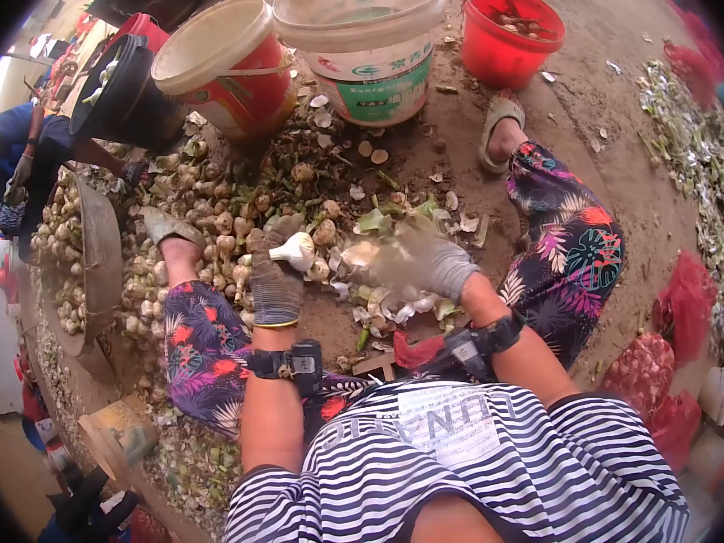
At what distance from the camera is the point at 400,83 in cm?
45.6

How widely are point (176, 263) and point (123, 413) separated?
84.9 centimetres

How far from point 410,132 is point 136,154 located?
1.083 metres

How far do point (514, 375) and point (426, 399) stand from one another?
0.119 meters

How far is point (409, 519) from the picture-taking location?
130mm

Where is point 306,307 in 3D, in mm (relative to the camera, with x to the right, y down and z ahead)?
(-145, 94, 723)

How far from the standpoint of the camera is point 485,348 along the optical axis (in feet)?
1.030

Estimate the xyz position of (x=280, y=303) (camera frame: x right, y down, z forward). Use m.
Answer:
(-0.104, 0.040, 0.341)

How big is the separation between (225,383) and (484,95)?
0.909m

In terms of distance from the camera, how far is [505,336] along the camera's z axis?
29.1 centimetres

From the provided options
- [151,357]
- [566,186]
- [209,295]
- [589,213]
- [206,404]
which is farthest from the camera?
[151,357]

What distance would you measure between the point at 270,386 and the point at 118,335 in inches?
45.47

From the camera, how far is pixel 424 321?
661mm

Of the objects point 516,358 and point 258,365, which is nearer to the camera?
point 516,358

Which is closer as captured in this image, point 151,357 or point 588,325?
point 588,325

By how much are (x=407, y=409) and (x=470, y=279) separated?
0.566 feet

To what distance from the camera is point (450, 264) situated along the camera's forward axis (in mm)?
339

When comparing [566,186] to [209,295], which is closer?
[566,186]

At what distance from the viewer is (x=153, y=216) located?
0.588 meters

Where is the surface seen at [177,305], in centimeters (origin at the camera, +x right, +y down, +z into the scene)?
(-40.0, 7.0, 50.5)

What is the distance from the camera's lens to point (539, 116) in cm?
57.6

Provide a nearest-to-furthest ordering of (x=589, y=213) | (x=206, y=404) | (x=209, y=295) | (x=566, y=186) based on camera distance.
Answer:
(x=589, y=213) → (x=566, y=186) → (x=206, y=404) → (x=209, y=295)

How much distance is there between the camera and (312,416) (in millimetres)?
417
